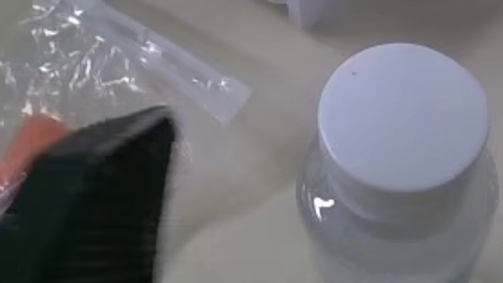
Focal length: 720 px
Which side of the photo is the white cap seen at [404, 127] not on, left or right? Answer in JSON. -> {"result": "left"}
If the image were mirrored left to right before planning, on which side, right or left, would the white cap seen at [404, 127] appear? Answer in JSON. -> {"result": "left"}
